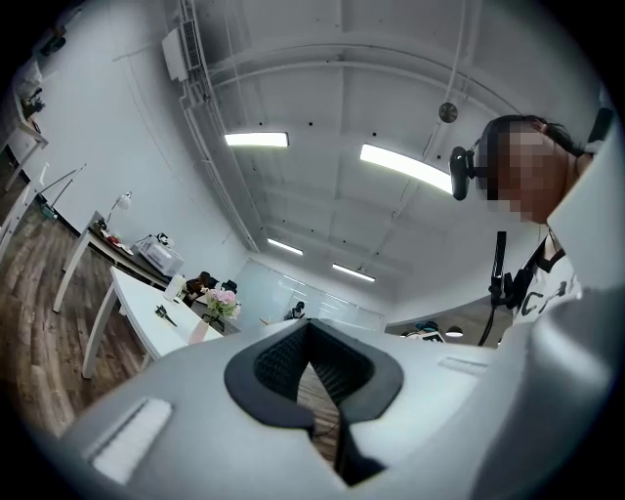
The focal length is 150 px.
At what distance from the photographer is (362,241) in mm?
4099

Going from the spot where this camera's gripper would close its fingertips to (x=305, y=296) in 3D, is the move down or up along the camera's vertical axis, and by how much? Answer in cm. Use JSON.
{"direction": "down", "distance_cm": 154.7}

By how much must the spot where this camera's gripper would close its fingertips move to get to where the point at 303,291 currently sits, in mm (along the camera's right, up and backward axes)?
(-265, -1404, -4751)

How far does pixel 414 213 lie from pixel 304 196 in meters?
2.518

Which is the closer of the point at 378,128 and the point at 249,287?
the point at 378,128

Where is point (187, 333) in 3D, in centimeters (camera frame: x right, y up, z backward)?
(-59.8, -41.6, -53.6)

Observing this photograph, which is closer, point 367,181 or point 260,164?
point 367,181

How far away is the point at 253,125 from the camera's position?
2.363 meters

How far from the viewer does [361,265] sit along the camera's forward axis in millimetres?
4675

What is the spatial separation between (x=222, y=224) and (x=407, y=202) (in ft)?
15.824

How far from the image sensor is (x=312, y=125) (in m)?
2.079

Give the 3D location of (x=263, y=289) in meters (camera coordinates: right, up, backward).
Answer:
(-1.637, -1.417, -4.844)

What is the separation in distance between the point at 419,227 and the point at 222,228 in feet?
17.208

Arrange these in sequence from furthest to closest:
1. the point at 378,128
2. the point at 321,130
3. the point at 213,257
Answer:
the point at 213,257 → the point at 321,130 → the point at 378,128

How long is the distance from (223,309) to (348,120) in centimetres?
274.5

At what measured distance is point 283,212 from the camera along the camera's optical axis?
15.016ft

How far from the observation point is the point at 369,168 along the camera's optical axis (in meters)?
2.372

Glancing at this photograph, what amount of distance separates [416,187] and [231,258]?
5505 mm

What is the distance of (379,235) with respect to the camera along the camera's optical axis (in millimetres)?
3614

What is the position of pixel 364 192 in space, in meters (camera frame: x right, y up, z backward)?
(1.116, 1.153, -2.852)

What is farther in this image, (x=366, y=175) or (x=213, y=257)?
(x=213, y=257)

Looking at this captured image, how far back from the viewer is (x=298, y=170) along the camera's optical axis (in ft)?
10.009

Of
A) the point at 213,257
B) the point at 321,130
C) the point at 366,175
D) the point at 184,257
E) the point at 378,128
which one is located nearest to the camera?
the point at 378,128

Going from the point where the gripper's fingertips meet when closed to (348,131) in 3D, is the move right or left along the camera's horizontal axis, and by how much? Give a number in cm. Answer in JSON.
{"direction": "right", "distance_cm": 59.0}

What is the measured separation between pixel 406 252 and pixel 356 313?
2.465 m

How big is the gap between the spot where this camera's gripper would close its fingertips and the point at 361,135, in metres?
2.718

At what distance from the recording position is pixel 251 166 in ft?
11.266
